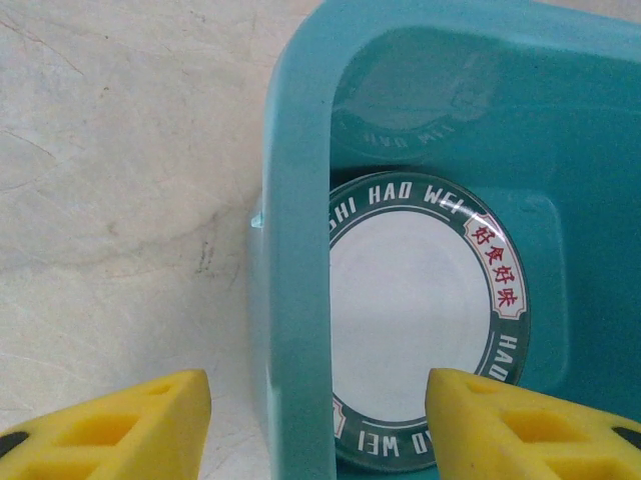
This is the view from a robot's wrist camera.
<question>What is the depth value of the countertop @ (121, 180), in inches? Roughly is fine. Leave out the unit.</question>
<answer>10</answer>
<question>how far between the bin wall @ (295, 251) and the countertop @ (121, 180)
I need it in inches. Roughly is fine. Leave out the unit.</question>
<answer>8</answer>
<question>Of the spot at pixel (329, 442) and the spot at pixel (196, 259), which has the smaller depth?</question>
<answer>spot at pixel (329, 442)</answer>
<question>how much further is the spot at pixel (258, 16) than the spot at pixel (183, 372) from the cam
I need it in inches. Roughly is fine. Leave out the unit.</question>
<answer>8</answer>
